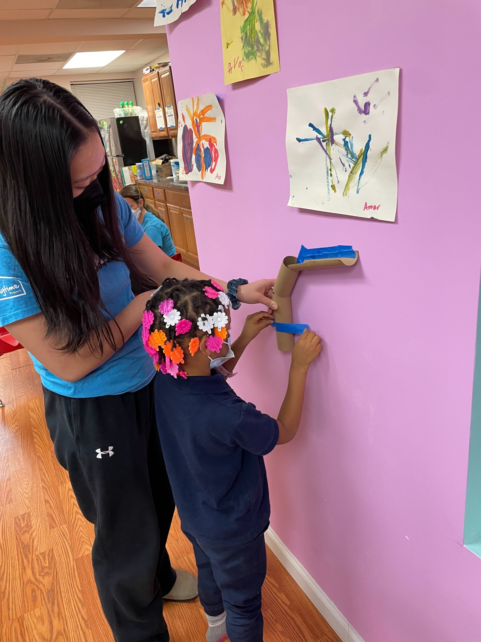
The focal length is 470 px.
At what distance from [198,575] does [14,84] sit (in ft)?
4.22

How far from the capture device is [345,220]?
33.7 inches

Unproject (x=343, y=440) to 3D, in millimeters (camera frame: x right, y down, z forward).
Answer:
(230, 265, 1043)

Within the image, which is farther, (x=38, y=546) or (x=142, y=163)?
(x=142, y=163)

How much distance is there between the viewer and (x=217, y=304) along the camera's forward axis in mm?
950

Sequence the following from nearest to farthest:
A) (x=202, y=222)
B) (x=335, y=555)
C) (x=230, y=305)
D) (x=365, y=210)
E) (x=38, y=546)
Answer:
1. (x=365, y=210)
2. (x=230, y=305)
3. (x=335, y=555)
4. (x=202, y=222)
5. (x=38, y=546)

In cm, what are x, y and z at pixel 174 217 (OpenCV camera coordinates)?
(-61, -95, 431)

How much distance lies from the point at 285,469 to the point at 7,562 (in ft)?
3.66

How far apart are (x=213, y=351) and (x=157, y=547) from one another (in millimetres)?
566

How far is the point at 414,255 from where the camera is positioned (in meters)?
0.73

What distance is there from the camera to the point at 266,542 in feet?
5.15

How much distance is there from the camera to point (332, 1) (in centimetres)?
74

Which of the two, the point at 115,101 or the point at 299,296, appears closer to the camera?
the point at 299,296

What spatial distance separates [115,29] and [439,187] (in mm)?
5339

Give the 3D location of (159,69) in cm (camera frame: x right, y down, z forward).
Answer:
(-89, -279, 520)

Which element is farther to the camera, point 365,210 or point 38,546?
point 38,546

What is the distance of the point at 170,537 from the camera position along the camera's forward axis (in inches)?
67.9

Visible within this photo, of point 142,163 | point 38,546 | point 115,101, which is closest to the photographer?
point 38,546

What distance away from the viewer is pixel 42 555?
5.55 ft

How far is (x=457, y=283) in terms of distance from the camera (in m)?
0.68

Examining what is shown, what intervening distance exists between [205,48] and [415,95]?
0.65m

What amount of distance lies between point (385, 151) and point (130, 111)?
603 cm

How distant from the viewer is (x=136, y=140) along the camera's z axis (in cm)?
604
